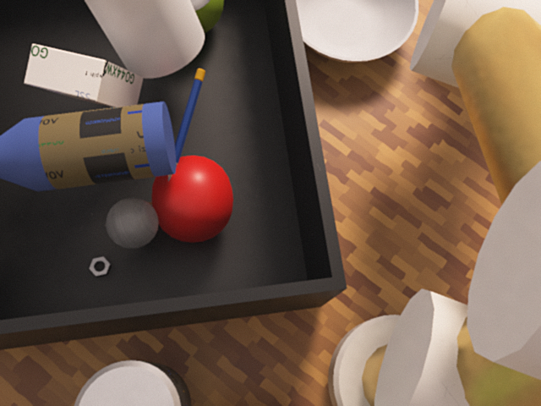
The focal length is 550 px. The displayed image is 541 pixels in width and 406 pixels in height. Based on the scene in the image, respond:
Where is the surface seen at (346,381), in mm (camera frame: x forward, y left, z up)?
(463, -64, -150)

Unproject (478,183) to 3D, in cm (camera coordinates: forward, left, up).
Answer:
(56.3, -21.2, 2.0)

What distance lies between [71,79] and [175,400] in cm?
25.5

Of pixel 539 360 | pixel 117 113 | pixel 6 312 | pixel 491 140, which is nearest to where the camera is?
pixel 539 360

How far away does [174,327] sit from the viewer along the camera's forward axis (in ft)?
1.642

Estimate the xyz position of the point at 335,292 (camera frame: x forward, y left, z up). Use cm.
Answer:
(41.3, -4.9, -6.7)

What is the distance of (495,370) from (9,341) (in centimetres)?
35.3

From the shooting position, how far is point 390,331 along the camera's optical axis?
47.8 cm

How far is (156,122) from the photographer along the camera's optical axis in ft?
1.329

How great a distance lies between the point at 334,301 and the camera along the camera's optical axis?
1.698 feet

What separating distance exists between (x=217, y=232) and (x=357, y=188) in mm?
155

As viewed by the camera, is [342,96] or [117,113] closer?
[117,113]

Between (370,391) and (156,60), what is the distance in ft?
1.070

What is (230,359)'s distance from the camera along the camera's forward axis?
0.496m

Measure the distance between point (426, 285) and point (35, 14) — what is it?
0.487 m

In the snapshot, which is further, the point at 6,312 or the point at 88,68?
the point at 6,312

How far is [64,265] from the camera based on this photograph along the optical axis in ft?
1.663

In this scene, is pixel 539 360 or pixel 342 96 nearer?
pixel 539 360

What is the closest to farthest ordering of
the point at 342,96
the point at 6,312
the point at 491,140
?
the point at 491,140
the point at 6,312
the point at 342,96

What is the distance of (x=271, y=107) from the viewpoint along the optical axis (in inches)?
22.38

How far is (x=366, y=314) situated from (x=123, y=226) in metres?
0.236

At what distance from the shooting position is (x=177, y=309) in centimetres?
38.8

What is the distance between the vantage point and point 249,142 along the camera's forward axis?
55.5cm
